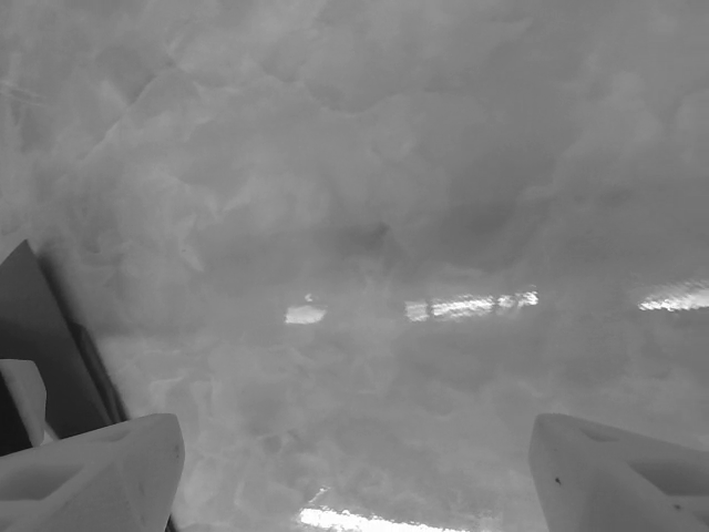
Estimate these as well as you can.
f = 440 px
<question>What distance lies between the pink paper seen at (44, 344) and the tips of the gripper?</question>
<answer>20.2 centimeters</answer>
